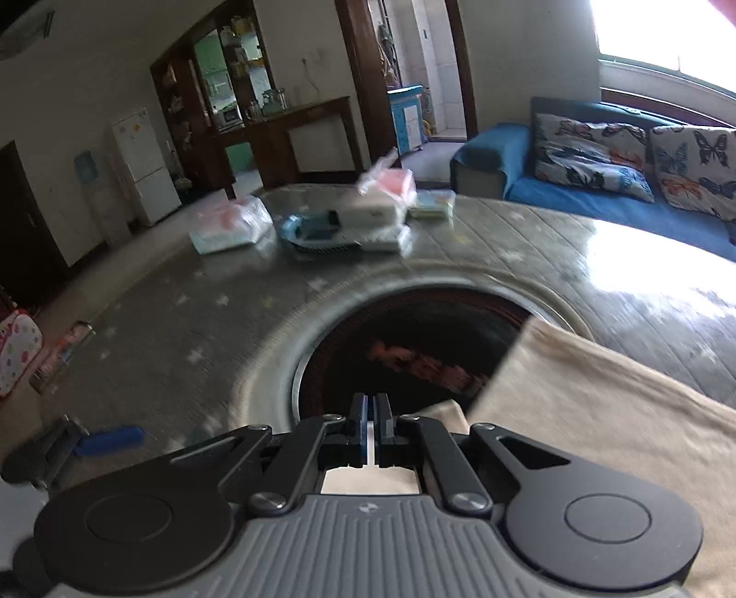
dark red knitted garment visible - No.
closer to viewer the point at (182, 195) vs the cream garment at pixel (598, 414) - The cream garment at pixel (598, 414).
